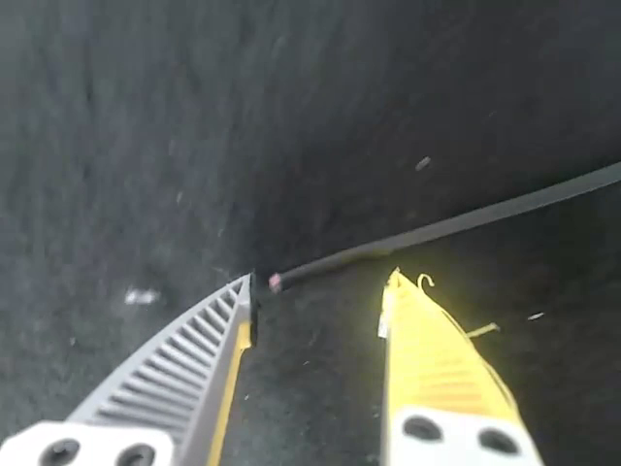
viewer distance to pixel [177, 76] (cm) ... 11.6
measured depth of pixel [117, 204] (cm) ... 12.7
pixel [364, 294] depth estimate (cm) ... 13.4
